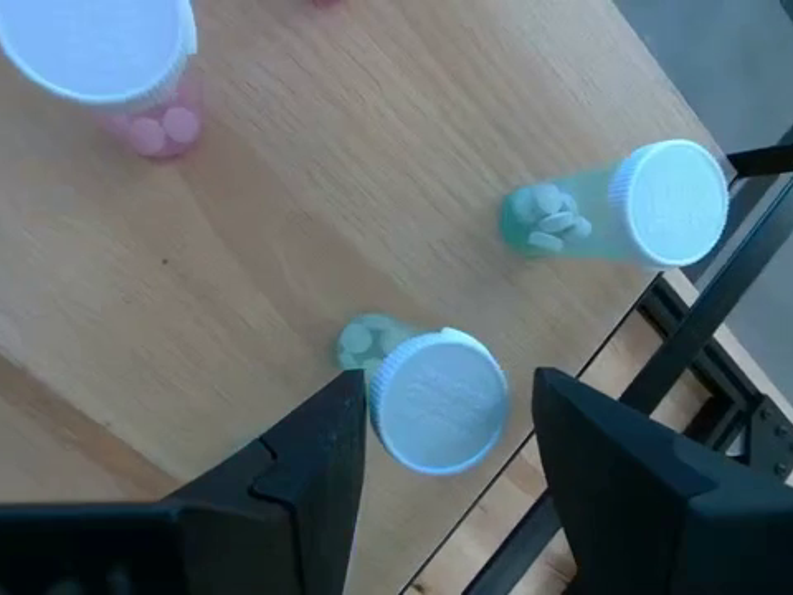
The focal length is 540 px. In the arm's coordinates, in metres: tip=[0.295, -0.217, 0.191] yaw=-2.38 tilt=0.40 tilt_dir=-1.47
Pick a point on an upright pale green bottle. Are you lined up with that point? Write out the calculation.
Upright pale green bottle: at (436, 402)
Spot straight below the gripper: (459, 389)
Error right in the picture ≈ -0.006 m
Error up in the picture ≈ -0.001 m
Picture right, in the arm's axes = (cos(yaw), sin(yaw)) = (cos(-2.38), sin(-2.38)) = (-0.724, -0.690)
Picture up, in the arm's axes = (-sin(yaw), cos(yaw)) = (0.690, -0.724)
Move = error right × picture right + error up × picture up = -0.006 × (-0.724, -0.690) + (-0.001) × (0.690, -0.724) = (0.004, 0.005) m
Target = tip + move = (0.295, -0.217) + (0.004, 0.005) = (0.299, -0.212) m
Length of the move = √(0.004² + 0.005²) = 0.006 m
Lined up (within 0.02 m)? 0.006 < 0.02, so yes
